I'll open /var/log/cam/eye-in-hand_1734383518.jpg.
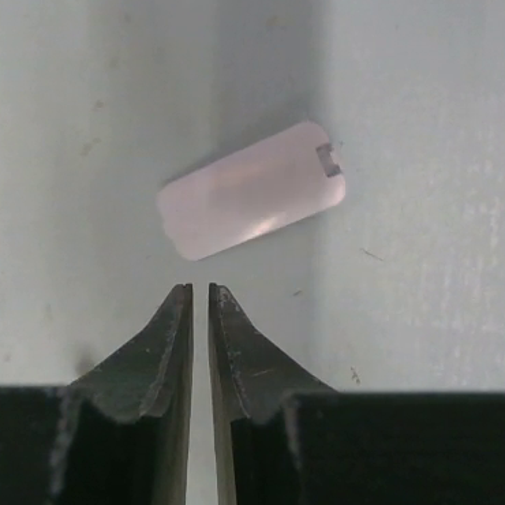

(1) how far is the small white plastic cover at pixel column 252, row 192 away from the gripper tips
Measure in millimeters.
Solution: 45
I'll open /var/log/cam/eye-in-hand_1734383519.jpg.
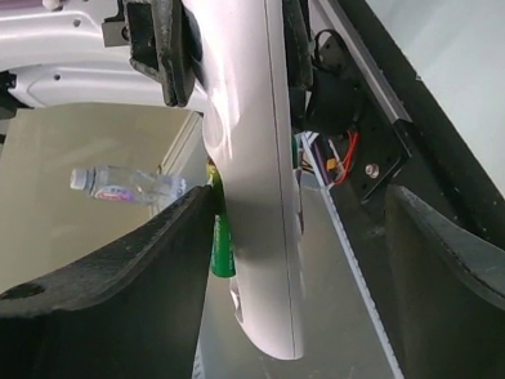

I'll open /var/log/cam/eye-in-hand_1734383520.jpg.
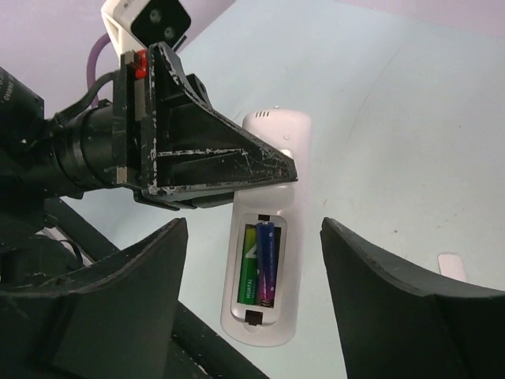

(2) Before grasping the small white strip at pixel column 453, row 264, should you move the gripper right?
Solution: yes
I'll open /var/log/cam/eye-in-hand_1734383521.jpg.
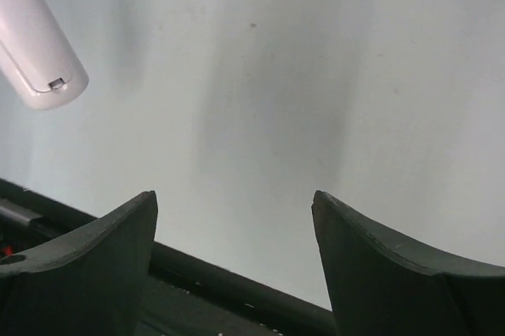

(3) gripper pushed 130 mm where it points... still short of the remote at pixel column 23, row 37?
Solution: no
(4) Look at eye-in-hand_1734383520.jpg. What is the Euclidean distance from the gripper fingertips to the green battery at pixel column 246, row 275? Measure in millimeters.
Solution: 47
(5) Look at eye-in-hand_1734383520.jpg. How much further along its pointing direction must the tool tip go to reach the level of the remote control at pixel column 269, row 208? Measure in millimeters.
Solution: 26
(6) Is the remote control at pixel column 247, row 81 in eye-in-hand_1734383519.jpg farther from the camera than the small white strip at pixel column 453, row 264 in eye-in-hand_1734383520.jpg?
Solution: no
